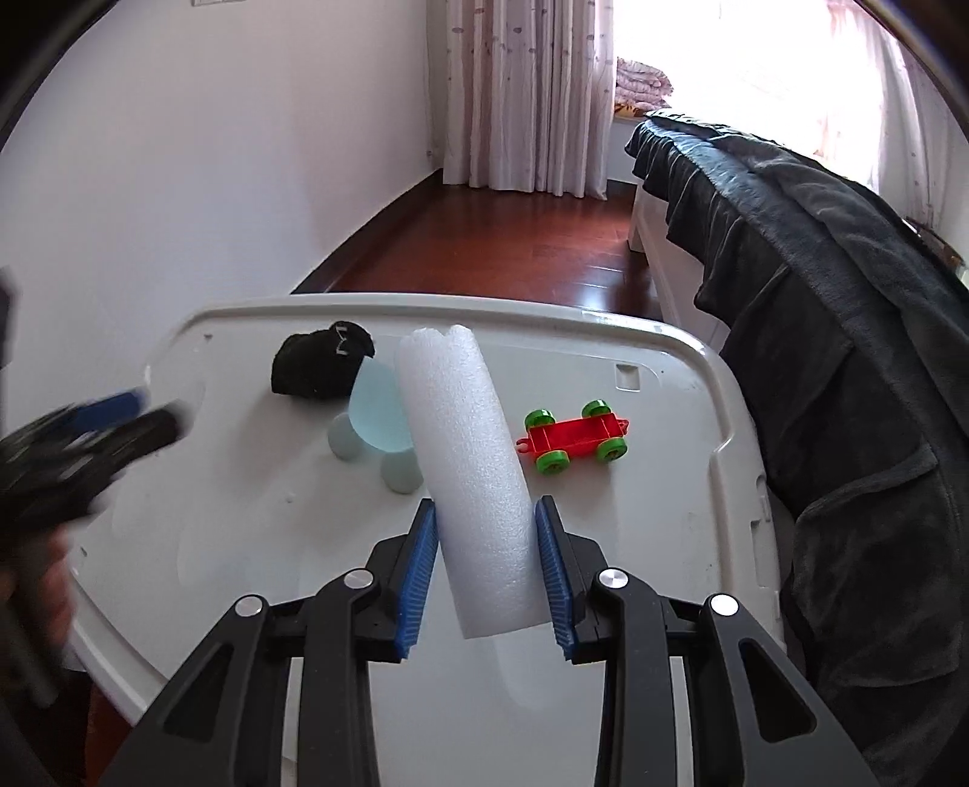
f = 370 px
Operator: What translation vector, in millimeters, points from the camera to the white foam tube? Axes: x right, y up, z forward.
Robot: (-5, -13, 121)
Operator: What is the position of the red toy cart expressed in the camera frame? Axes: x right, y up, z forward. Answer in millimeters.
Robot: (55, -16, 225)
